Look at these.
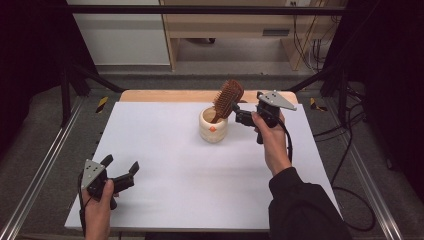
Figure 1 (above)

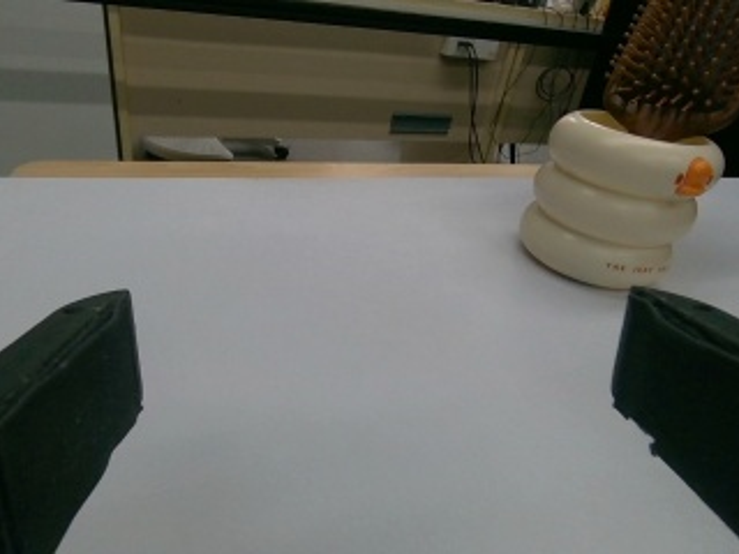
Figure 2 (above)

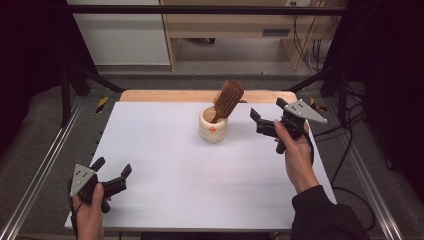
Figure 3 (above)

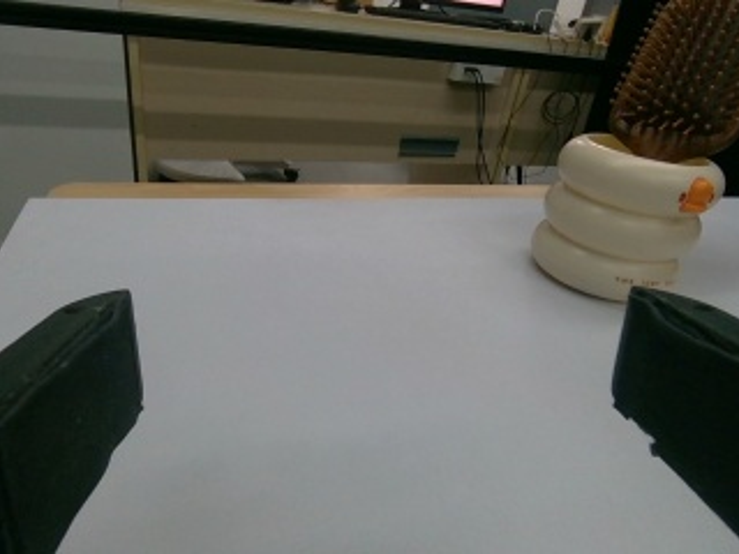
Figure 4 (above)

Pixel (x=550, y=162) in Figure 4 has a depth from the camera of 72.3 inches.
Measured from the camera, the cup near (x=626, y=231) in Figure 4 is 13.4 inches away.
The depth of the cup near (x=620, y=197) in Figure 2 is 12.6 inches.
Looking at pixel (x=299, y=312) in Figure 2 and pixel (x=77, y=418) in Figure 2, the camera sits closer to pixel (x=77, y=418) in Figure 2.
